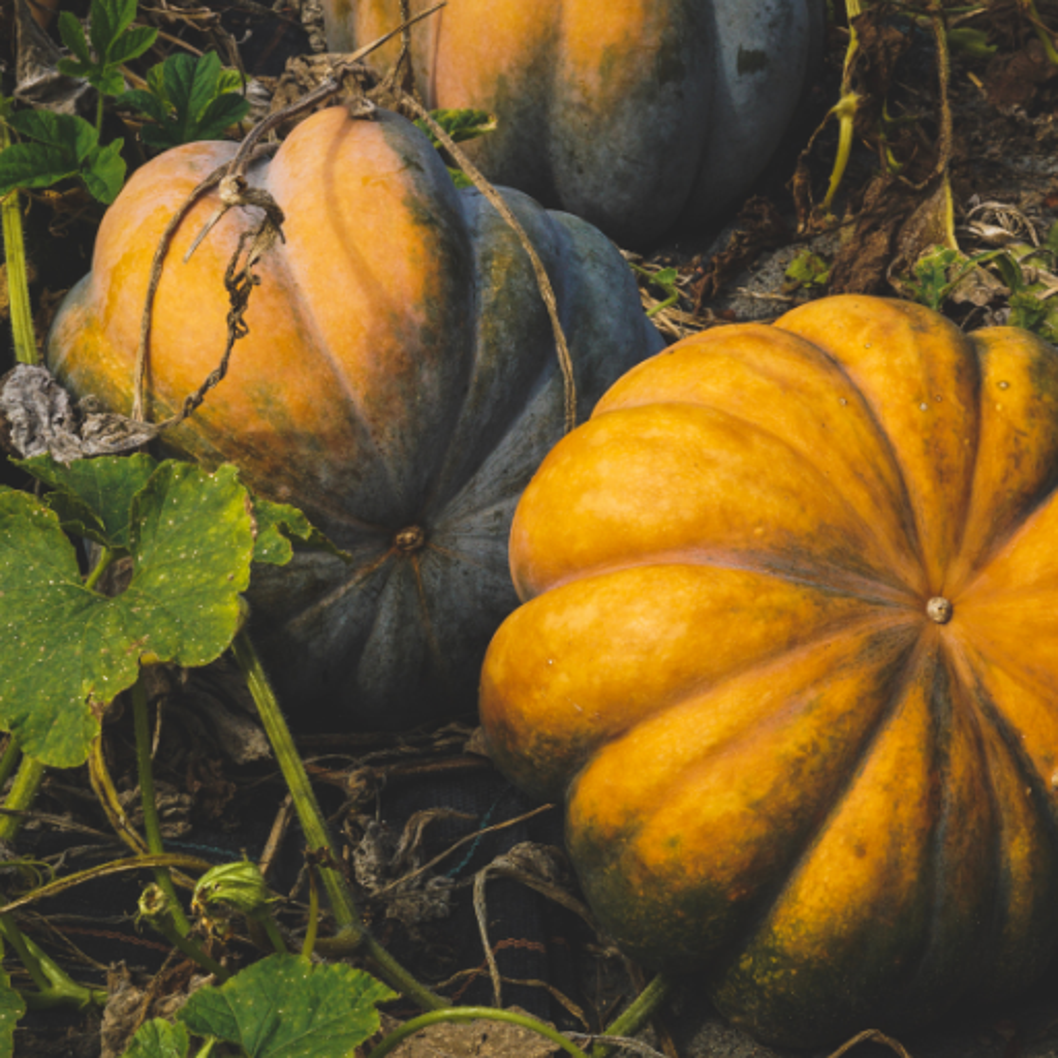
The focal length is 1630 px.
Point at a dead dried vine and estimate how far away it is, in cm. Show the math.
Position in the image: (523, 240)
Endpoints: (403, 91), (573, 426)
Size in pixels = √((573 - 403)² + (426 - 91)²) = 376 px
Actual size ≈ 19.4 cm
Depth = focal length · actual size / size in pixels = 1630 · 19.4 / 376 = 84.1 cm
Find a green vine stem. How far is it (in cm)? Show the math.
Position in the image: (323, 835)
Endpoints: (236, 637), (426, 1009)
Size in pixels = √((426 - 236)² + (1009 - 637)²) = 418 px
Actual size ≈ 19.3 cm
Depth = focal length · actual size / size in pixels = 1630 · 19.3 / 418 = 75.3 cm
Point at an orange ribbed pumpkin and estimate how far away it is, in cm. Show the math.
Position in the image: (364, 393)
Endpoints: (284, 145), (463, 709)
Size in pixels = √((463 - 284)² + (709 - 145)²) = 592 px
Actual size ≈ 30.5 cm
Depth = focal length · actual size / size in pixels = 1630 · 30.5 / 592 = 84.0 cm
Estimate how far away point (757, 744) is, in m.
0.70
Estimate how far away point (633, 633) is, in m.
0.72
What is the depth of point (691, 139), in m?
1.10
